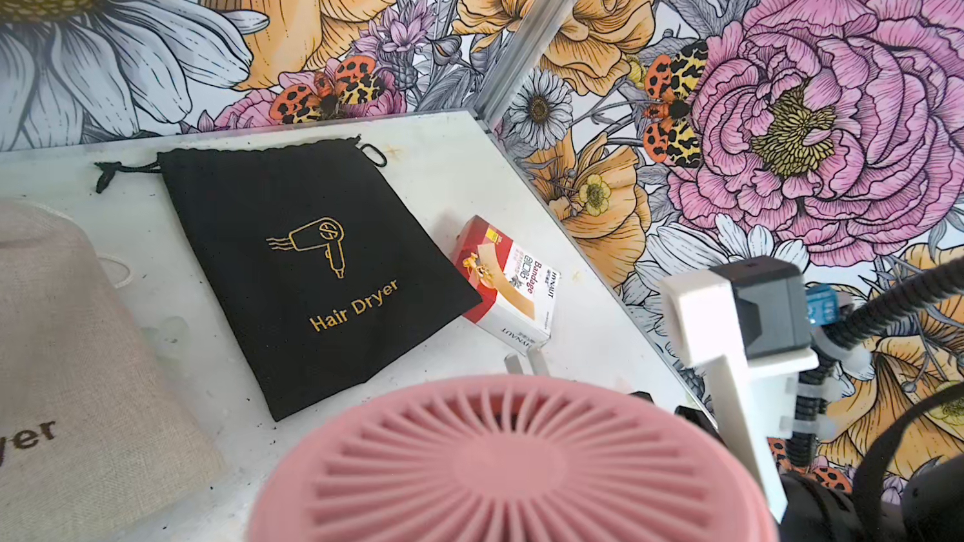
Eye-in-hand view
To be in the horizontal centre of the wrist-camera image, the black pouch located at <335, 281> would need to be nudged to the right.
Carrying the beige pouch located at <55, 442> to the black pouch located at <335, 281> means a horizontal move to the right in the frame.
the on-screen vertical direction for getting the black pouch located at <335, 281> to the beige pouch located at <55, 442> is down
With respect to the red bandage box located at <515, 284>, the beige pouch located at <55, 442> is positioned to the left in the frame.
the black pouch located at <335, 281> is the destination; in depth from the camera, the beige pouch located at <55, 442> goes farther
